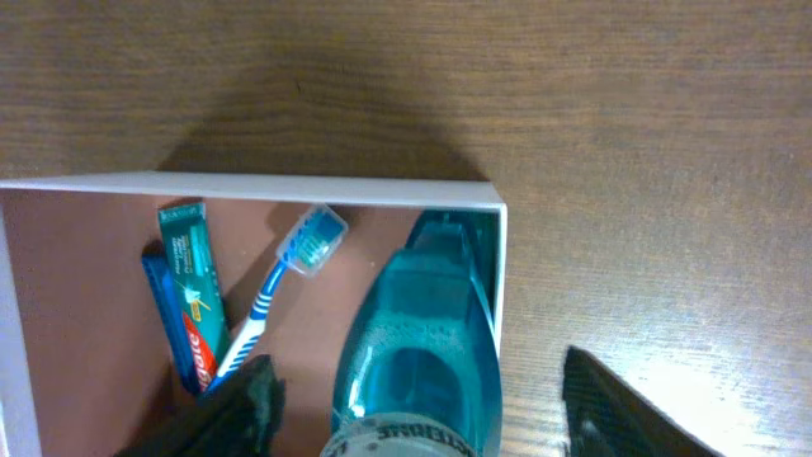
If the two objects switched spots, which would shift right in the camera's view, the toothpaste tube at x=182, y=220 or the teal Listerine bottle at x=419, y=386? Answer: the toothpaste tube
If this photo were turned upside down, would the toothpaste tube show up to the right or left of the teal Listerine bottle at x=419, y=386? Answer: right
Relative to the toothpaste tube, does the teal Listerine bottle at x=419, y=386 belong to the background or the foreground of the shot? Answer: the foreground
